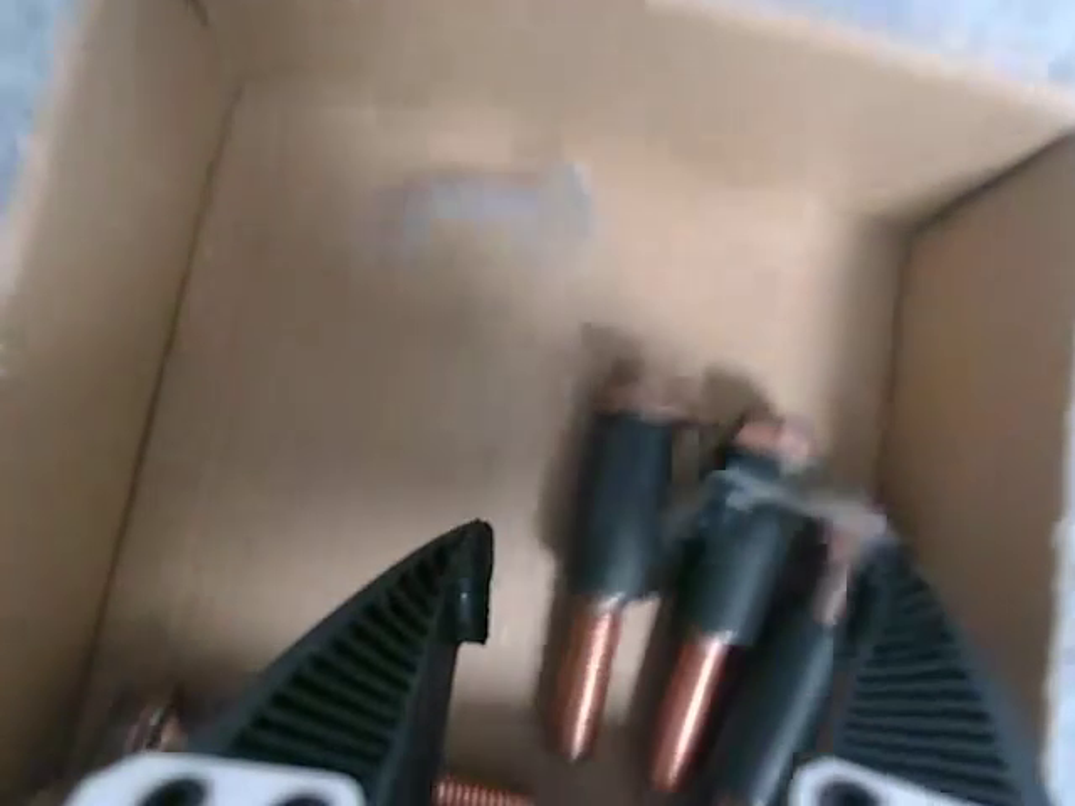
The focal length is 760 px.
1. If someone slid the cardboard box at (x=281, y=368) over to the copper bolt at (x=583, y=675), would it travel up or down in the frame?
down
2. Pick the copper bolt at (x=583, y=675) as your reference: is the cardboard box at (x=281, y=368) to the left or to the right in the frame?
left
